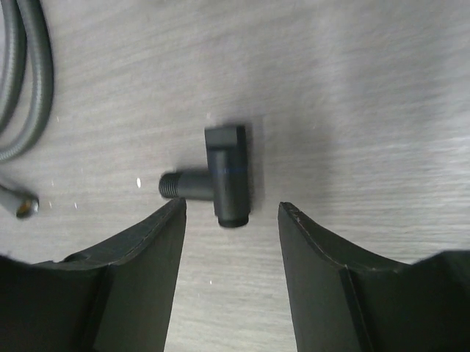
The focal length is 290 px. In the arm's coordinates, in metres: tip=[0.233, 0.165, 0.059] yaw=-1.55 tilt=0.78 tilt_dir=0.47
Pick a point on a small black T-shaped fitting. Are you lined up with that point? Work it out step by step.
Small black T-shaped fitting: at (222, 185)
Spot straight below the gripper: (250, 197)
Offset right in the picture ~ -0.015 m
Offset up in the picture ~ 0.007 m
Picture right, in the arm's axes = (cos(yaw), sin(yaw)) = (cos(-1.55), sin(-1.55)) = (0.021, -1.000)
Picture up, in the arm's axes = (-sin(yaw), cos(yaw)) = (1.000, 0.021)
Move = offset right * picture right + offset up * picture up = -0.015 * (0.021, -1.000) + 0.007 * (1.000, 0.021) = (0.007, 0.015) m
New position = tip + move = (0.233, 0.165) + (0.007, 0.015) = (0.240, 0.180) m
Distance to move = sqrt(0.007**2 + 0.015**2) = 0.017 m
Lined up (within 0.02 m)? 0.017 < 0.02, so yes
